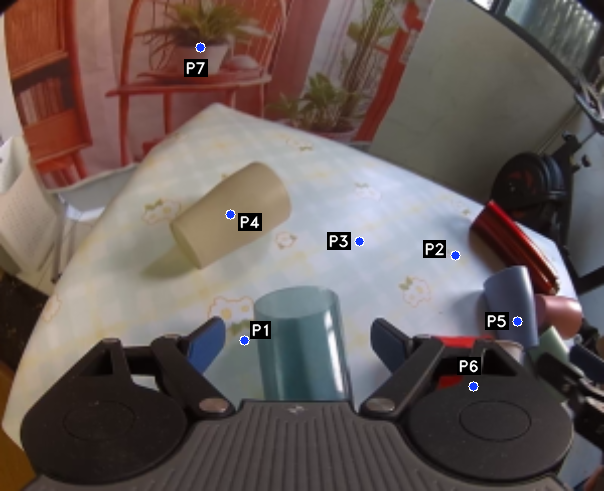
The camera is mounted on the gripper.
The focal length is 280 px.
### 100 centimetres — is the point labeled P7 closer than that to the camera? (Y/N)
Y.

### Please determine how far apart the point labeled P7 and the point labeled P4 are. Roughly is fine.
59 centimetres.

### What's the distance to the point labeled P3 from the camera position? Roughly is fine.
33 centimetres.

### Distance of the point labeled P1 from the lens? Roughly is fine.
23 centimetres.

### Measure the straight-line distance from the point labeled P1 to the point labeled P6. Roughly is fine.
19 centimetres.

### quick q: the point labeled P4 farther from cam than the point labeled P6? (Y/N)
Y.

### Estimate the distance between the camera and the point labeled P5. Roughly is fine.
25 centimetres.

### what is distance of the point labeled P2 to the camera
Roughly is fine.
36 centimetres.

